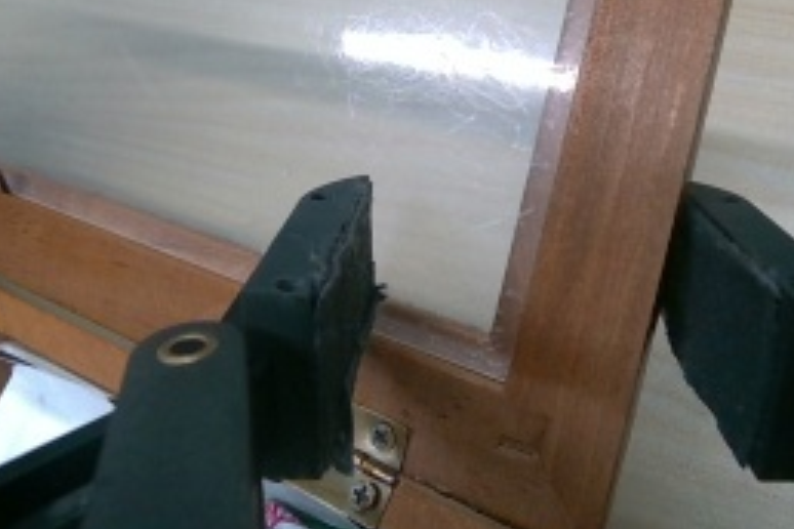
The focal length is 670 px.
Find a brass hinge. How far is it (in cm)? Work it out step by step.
Location: (355, 493)
Opposite edges: (333, 509), (384, 417)
Size in pixels = √((384 - 333)² + (509 - 417)²) = 105 px
Physical size ≈ 1.3 cm
Depth = focal length · physical size / size in pixels = 670 · 1.3 / 105 = 8.3 cm
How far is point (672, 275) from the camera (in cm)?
8.7
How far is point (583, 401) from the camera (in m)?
0.081
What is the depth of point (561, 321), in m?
0.084
